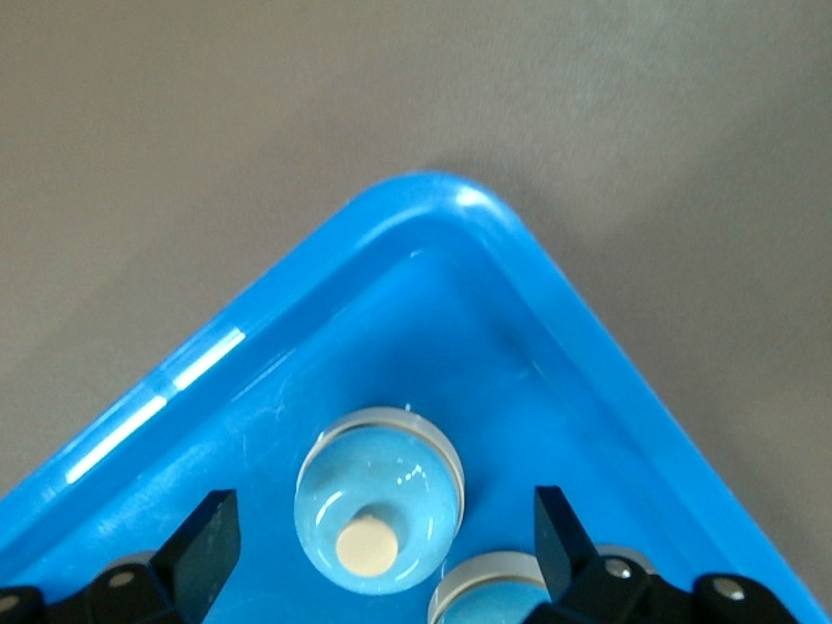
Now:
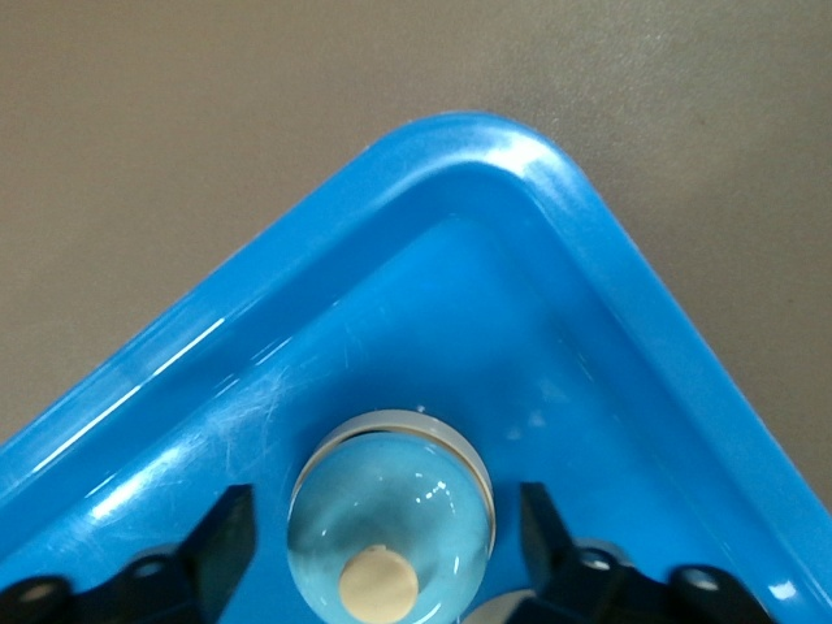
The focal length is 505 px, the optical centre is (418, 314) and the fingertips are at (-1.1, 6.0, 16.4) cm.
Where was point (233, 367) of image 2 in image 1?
[246, 377]
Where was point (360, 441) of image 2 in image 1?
[352, 434]
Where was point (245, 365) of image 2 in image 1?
[256, 375]
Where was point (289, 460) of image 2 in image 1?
[295, 450]
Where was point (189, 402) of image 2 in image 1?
[211, 406]
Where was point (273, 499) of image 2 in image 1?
[281, 483]
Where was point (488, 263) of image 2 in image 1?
[452, 286]
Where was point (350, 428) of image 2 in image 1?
[345, 422]
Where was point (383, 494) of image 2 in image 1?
[370, 476]
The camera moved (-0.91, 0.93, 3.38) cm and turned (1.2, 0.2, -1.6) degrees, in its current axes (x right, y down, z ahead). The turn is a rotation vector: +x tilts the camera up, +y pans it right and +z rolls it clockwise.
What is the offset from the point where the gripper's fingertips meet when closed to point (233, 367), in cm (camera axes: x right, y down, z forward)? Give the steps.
Match in image 1: (246, 377)
Lens distortion: small
With the camera's turn undone = (246, 377) rotated by (-1.2, -0.2, 1.6) degrees = (242, 383)
Disparity in y = 383 − 367 = 16 px
Pixels from centre = 383 − 314 = 69 px
Depth = (focal length × move down − pixels from centre × move ahead) / disparity = (505 × 0.93 − 69 × 3.38) / 16 = (469.65 − 233.22) / 16 = 236.43 / 16 = 14.8 cm
Right of the camera = (x − centre x) × depth / focal length = (233 − 418) × 14.8 / 505 = -5.4 cm
Down from the camera = (y − centre y) × depth / focal length = (367 − 314) × 14.8 / 505 = 1.6 cm
From the fingertips = (right, down, depth) − fingertips = (-5.4, 1.6, 14.8) − (-1.1, 6.0, 16.4) = (-4.3, -4.4, -1.6) cm
Between the fingers? no
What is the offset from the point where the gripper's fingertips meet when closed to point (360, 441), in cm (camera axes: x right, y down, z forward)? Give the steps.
Match in image 1: (352, 434)
Lens distortion: small
With the camera's turn undone = (352, 434) rotated by (-1.2, -0.2, 1.6) degrees = (346, 443)
Disparity in x = 346 − 360 = -14 px
Pixels from centre = 346 − 418 = -72 px
Depth = (focal length × move right − pixels from centre × move ahead) / disparity = (505 × (-0.91) − (-72) × 3.38) / (-14) = (-459.55 − (-243.36)) / (-14) = -216.19 / (-14) = 15.4 cm
Right of the camera = (x − centre x) × depth / focal length = (360 − 418) × 15.4 / 505 = -1.8 cm
Down from the camera = (y − centre y) × depth / focal length = (441 − 314) × 15.4 / 505 = 3.9 cm
From the fingertips = (right, down, depth) − fingertips = (-1.8, 3.9, 15.4) − (-1.1, 6.0, 16.4) = (-0.7, -2.1, -1.0) cm
Between the fingers? no
